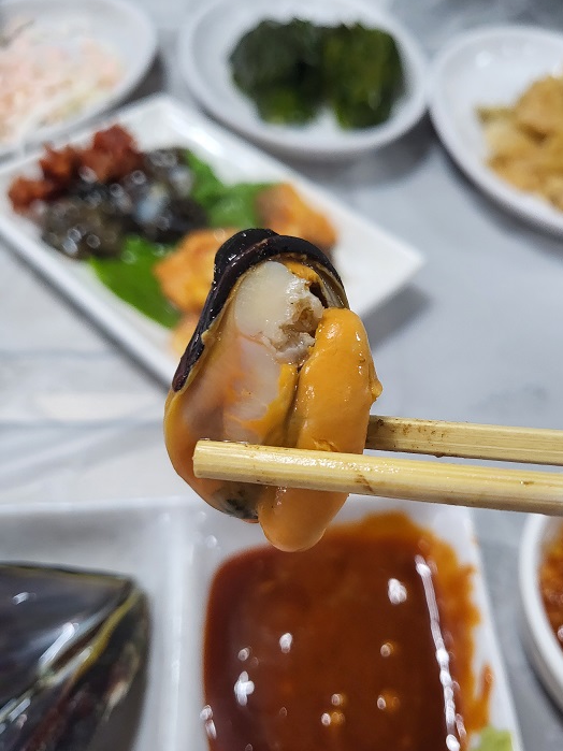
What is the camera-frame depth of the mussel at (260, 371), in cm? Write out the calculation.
Edges: (322, 251), (231, 516)
True size across the view ≈ 5.4 cm
Apparent size = √((322 − 231)² + (516 − 251)²) = 280 px
Focal length ≈ 650 px
Depth = focal length × true size ÷ apparent size = 650 × 5.4 ÷ 280 = 12.5 cm
